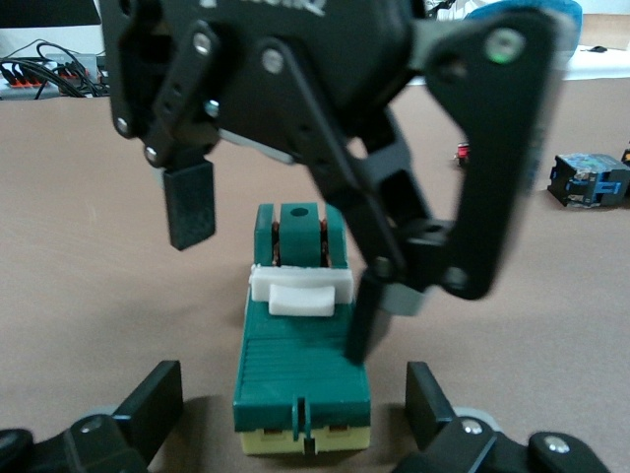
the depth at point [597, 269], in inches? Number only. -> 8.6
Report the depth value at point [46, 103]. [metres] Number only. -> 0.603
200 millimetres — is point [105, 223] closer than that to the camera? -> No
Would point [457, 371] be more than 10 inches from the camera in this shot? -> No
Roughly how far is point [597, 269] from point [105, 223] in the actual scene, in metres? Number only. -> 0.320
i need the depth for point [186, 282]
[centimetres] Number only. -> 21.4
